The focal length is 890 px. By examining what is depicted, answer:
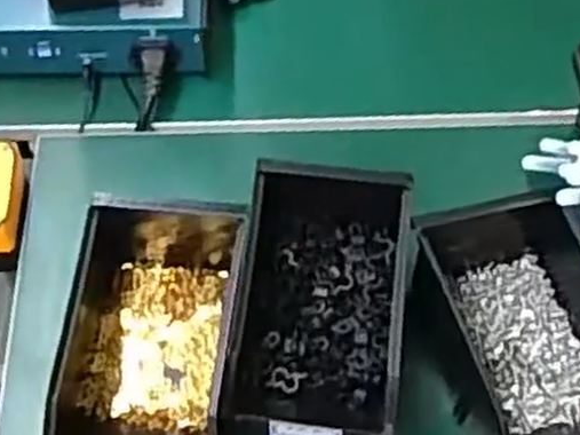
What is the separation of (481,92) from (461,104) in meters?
0.027

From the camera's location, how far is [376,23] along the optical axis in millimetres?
1076

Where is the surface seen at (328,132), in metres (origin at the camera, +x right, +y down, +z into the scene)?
(0.030, -0.067, 0.703)

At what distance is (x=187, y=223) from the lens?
61.4 cm

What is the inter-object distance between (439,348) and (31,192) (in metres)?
0.320

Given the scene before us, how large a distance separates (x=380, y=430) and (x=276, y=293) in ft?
0.396

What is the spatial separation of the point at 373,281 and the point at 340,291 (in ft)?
0.077

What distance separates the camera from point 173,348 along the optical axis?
0.584 metres

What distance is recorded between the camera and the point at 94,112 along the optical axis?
711 millimetres

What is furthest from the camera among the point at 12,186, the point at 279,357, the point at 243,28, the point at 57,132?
the point at 243,28

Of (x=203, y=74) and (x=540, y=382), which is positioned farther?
(x=203, y=74)

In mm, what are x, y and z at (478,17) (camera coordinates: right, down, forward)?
(222, -235, 1071)

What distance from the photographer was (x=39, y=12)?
2.262ft

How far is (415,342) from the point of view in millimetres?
590

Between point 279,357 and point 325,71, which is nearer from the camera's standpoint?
point 279,357

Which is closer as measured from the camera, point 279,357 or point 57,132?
point 279,357

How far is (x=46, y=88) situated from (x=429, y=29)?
0.527 metres

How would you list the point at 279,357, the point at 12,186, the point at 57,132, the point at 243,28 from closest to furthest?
1. the point at 279,357
2. the point at 12,186
3. the point at 57,132
4. the point at 243,28

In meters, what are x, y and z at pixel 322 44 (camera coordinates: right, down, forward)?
(0.038, -0.207, 1.073)

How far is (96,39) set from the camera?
697 mm

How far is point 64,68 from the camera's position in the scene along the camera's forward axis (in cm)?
70.0

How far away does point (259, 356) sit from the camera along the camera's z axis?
565mm

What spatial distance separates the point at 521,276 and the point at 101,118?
34.6 cm
